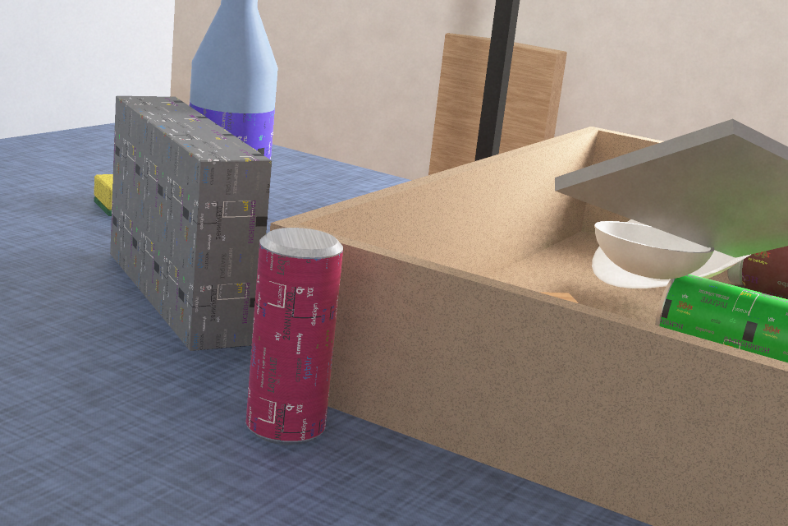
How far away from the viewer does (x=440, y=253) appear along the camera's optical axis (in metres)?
1.029

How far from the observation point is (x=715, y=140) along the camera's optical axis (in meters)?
0.754

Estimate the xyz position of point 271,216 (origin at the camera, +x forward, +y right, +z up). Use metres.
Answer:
(1.262, -0.132, 0.050)

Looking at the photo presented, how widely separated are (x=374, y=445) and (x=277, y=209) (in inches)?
22.07

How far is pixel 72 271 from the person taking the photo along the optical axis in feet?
3.376

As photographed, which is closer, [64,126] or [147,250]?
[147,250]

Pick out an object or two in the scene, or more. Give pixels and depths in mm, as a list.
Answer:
- box [189, 218]: 873 mm
- can [293, 334]: 732 mm

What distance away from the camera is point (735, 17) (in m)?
3.819

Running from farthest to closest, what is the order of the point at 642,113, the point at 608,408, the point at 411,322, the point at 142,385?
1. the point at 642,113
2. the point at 142,385
3. the point at 411,322
4. the point at 608,408

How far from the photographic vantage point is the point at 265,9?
397.4 centimetres

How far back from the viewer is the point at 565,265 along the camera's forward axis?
3.932ft

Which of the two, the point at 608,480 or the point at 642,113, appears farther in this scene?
the point at 642,113

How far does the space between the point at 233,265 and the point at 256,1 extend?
10.56 inches

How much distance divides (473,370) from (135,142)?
39.8 cm

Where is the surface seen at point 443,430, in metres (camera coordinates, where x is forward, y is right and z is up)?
(0.776, 0.033, -0.111)

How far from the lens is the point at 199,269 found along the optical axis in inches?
34.27

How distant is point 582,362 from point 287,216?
2.006 ft

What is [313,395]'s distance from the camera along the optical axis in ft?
2.465
